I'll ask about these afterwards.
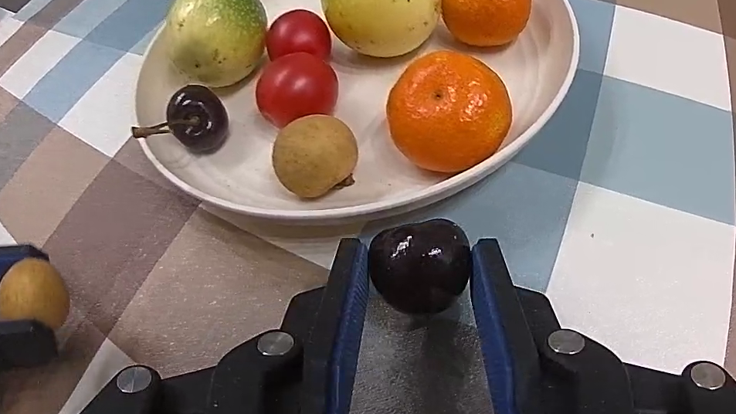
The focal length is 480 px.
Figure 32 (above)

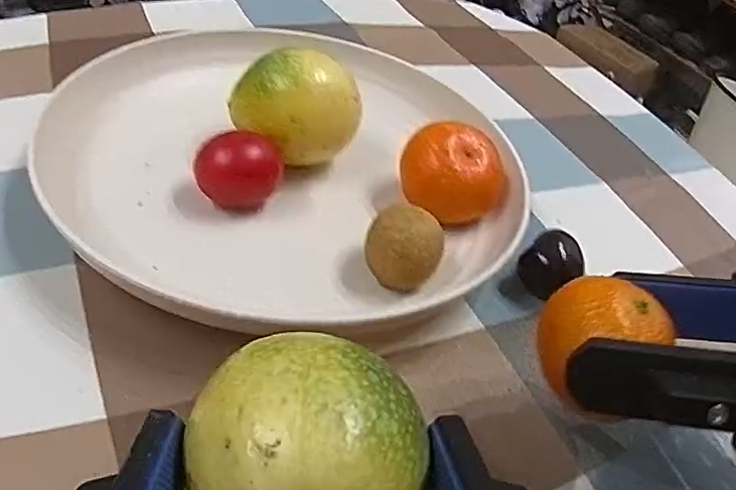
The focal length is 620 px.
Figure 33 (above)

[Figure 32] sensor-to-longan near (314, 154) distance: 149 mm
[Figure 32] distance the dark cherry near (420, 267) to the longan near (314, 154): 55 mm
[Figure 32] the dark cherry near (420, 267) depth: 115 mm
